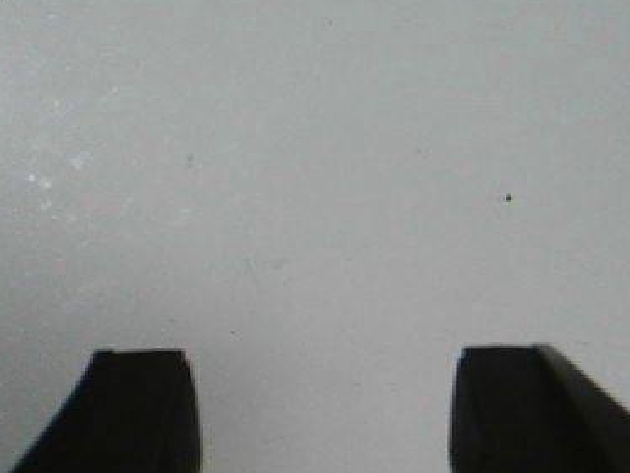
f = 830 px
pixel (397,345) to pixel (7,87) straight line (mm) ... 207
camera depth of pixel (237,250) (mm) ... 362
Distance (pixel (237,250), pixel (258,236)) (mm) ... 11
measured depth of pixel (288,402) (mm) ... 342
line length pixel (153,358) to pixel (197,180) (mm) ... 269
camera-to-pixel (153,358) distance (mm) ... 106
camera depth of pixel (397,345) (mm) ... 358
